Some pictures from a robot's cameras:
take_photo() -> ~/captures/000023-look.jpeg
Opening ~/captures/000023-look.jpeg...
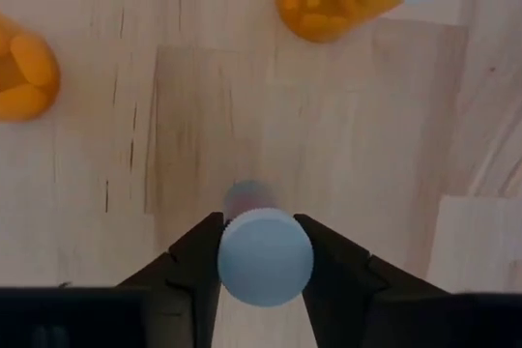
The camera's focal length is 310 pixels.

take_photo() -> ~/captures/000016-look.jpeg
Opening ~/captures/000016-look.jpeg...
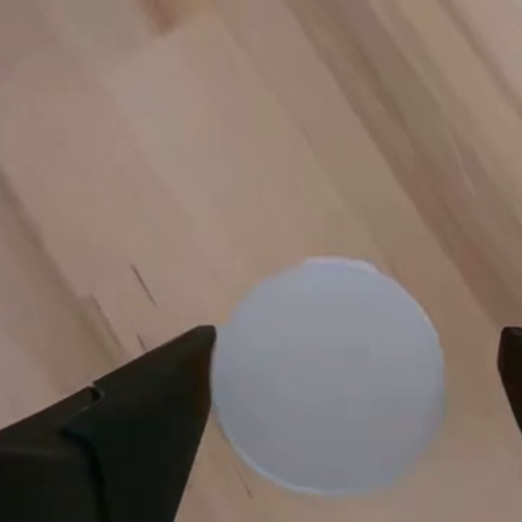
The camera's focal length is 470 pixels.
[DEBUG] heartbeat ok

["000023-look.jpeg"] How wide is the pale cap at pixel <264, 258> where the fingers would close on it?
About 1.0 inches
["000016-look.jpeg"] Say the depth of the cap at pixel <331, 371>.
About 3.5 inches
